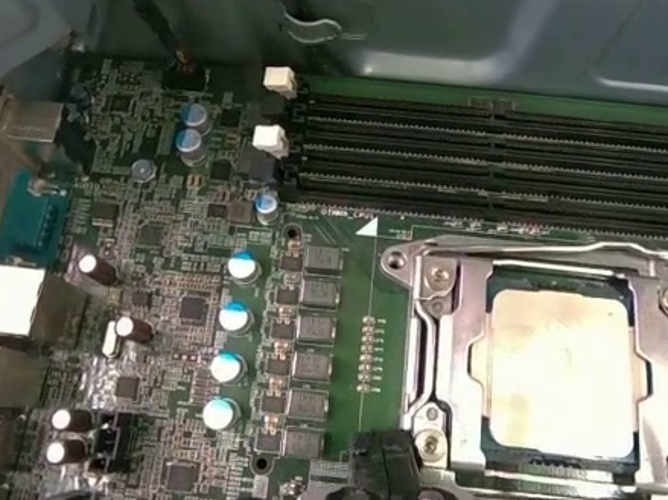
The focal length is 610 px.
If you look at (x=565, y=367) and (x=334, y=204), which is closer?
(x=565, y=367)

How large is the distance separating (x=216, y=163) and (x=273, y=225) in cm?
2.8

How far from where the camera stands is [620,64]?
7.14 inches

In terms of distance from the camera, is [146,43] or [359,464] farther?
[146,43]

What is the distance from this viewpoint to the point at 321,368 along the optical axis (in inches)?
6.55

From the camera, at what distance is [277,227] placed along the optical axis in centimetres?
18.6

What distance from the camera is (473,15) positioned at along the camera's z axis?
0.560 ft

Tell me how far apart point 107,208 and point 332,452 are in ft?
0.33

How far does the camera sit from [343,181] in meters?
0.19

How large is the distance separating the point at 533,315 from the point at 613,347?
0.02 meters

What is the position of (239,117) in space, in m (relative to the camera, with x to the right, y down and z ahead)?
(-0.031, -0.043, 0.197)

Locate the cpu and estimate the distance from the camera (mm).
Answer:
[562,367], 165 mm

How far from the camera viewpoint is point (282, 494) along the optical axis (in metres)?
0.17

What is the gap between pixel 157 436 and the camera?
169 mm

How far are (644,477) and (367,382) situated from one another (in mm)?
77

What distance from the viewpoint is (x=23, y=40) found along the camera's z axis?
5.56 inches

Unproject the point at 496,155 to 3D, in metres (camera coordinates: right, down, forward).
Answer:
(0.051, -0.030, 0.189)

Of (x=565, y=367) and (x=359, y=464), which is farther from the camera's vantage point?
(x=565, y=367)
